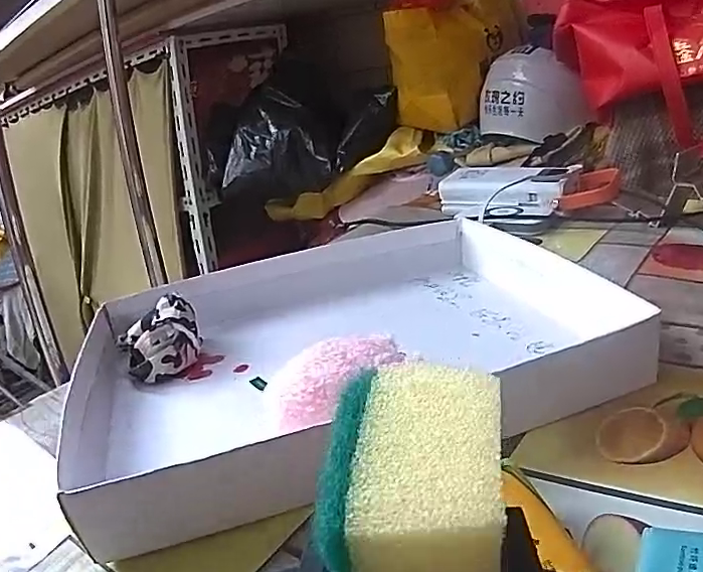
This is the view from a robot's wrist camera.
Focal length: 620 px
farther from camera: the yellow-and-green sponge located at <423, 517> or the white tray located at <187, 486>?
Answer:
the white tray
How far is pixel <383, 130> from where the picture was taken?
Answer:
109.4 cm
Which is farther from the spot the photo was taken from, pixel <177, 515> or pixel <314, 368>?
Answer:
pixel <314, 368>
